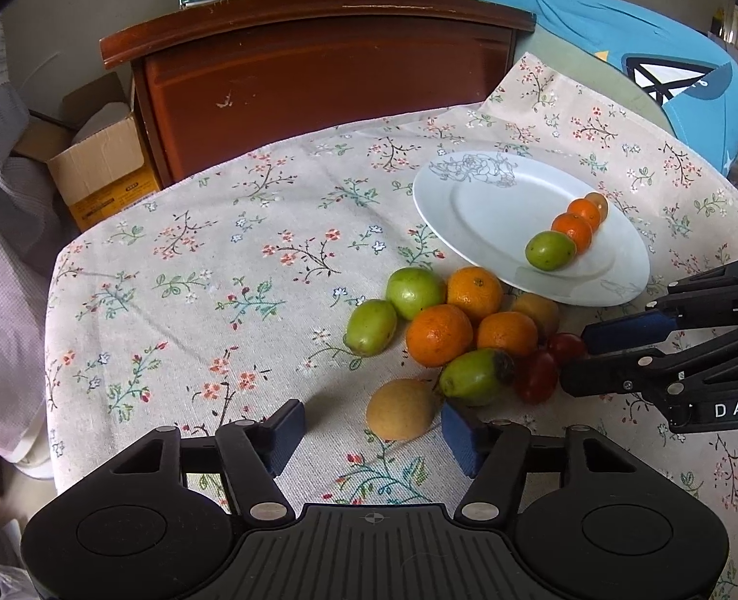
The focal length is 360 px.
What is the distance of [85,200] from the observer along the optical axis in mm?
347

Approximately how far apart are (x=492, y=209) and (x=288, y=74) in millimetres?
223

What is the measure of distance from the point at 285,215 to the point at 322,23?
192 mm

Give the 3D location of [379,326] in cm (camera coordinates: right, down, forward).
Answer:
(0.5, 1.3, 18.1)

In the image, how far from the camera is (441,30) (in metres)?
0.318

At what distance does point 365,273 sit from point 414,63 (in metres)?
0.279

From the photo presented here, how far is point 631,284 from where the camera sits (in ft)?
0.689

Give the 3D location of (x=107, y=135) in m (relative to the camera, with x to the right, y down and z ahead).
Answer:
(-0.310, -0.199, 0.313)

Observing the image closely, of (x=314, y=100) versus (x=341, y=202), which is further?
(x=314, y=100)

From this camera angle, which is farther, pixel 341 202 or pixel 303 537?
pixel 341 202

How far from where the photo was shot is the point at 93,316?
20.0 cm

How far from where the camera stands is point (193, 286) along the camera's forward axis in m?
0.221

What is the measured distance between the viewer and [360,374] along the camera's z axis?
0.181 metres

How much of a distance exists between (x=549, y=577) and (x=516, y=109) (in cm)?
50.9

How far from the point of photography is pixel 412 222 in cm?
26.6

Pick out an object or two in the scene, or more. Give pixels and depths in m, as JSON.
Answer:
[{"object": "brown fruit", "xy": [400, 409], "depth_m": 0.146}]

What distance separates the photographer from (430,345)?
0.546 ft

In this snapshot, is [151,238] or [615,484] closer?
[615,484]
